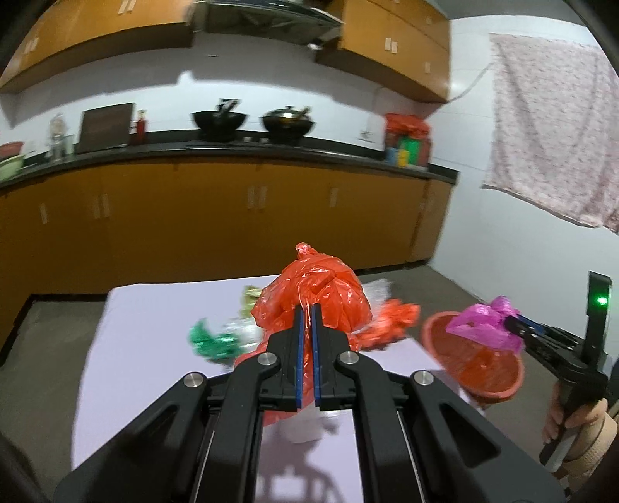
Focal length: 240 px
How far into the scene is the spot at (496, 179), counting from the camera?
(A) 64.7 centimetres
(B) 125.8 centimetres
(B) 125.8 centimetres
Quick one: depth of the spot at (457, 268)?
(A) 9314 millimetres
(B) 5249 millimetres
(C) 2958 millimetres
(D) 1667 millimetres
(D) 1667 millimetres
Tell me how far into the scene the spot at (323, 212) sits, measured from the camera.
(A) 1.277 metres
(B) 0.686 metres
(A) 1.277 metres
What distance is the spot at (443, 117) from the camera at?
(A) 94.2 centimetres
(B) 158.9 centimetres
(B) 158.9 centimetres
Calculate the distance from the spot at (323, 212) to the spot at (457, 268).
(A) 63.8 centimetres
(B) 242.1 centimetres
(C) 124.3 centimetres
(C) 124.3 centimetres
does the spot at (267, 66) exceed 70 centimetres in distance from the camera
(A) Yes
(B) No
(A) Yes
